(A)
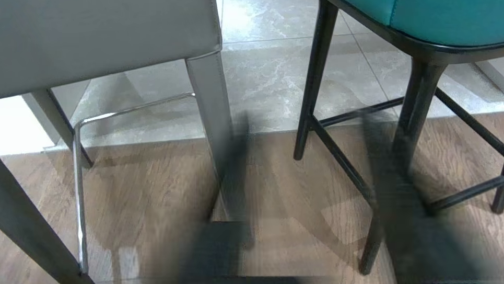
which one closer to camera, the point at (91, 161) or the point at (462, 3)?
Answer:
point at (462, 3)
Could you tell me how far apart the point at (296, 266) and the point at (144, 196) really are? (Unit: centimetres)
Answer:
45
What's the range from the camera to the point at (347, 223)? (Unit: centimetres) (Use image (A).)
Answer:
82
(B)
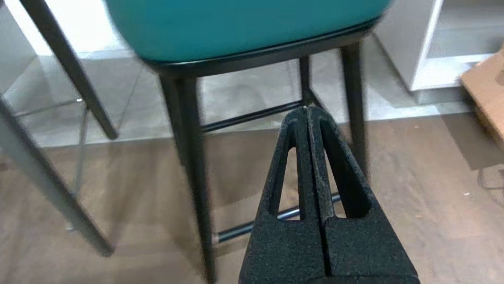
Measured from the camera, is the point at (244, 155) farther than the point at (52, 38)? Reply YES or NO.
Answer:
YES
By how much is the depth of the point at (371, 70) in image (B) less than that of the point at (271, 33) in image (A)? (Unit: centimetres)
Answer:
26
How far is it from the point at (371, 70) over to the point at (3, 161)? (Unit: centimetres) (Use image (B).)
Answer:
129
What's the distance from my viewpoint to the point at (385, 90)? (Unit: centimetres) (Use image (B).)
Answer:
116
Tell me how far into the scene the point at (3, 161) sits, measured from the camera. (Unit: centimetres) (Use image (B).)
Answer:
109
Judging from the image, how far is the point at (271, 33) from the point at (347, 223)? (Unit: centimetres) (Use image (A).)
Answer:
100
